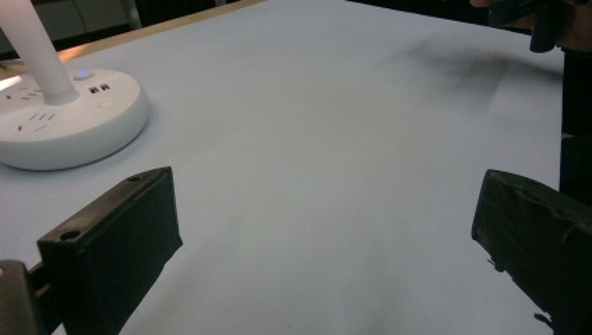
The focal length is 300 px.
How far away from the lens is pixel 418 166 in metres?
0.24

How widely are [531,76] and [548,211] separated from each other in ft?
1.32

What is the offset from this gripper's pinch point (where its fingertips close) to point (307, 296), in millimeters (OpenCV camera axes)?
(-4, 59, 44)

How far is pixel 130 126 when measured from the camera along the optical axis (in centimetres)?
24.0

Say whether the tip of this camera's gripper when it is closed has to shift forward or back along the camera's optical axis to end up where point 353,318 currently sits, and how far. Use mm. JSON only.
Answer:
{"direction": "forward", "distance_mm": 36}

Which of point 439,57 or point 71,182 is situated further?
point 439,57

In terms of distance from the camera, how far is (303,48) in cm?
41.2

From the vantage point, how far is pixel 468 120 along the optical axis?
0.29 metres

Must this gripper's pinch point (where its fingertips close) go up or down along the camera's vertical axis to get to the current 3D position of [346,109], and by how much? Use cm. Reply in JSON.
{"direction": "up", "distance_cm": 6.4}

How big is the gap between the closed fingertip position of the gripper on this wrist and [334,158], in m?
0.13

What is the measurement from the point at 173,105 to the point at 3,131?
124 millimetres

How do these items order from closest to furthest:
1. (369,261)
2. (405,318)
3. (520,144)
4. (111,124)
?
(405,318) < (369,261) < (111,124) < (520,144)

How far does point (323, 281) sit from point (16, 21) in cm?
25.1

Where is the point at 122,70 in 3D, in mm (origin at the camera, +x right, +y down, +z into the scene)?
(-200, -112, 346)

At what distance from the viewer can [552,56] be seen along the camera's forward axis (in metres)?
0.42

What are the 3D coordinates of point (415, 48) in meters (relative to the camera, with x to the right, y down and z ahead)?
(0.169, -0.170, 0.428)

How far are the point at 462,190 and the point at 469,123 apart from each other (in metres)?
0.10

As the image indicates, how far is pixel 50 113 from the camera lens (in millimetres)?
224

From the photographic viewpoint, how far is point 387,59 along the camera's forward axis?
0.39m

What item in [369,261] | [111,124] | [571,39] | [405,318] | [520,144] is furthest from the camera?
[571,39]

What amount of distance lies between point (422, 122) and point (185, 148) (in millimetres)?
214

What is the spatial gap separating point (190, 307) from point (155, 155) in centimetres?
13.0

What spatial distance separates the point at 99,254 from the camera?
6.2cm

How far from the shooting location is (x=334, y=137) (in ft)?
0.86

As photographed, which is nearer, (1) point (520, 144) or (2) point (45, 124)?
(2) point (45, 124)

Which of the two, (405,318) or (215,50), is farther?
(215,50)

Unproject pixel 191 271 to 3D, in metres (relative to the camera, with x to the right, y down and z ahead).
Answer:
(-0.057, 0.057, 0.165)
